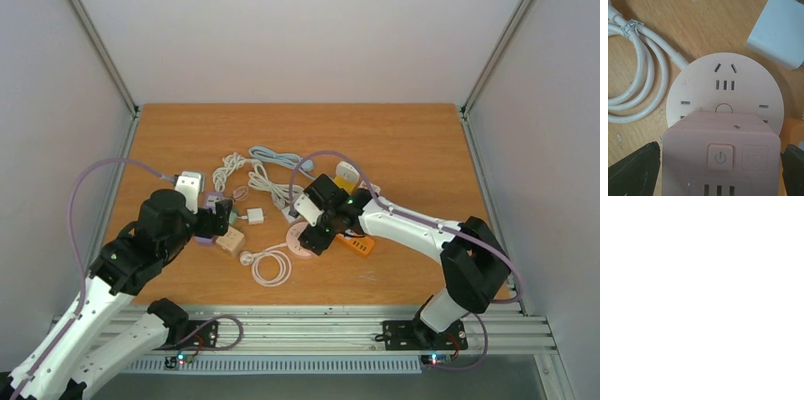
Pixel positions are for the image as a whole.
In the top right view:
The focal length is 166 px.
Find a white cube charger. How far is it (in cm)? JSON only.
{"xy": [786, 29], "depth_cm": 13.6}
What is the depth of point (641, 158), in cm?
7.3
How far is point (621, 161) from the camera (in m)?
0.067
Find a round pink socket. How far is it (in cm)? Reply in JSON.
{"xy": [725, 74], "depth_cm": 13.8}
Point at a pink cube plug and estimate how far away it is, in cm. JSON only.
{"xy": [721, 154], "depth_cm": 7.8}
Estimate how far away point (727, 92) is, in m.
0.138
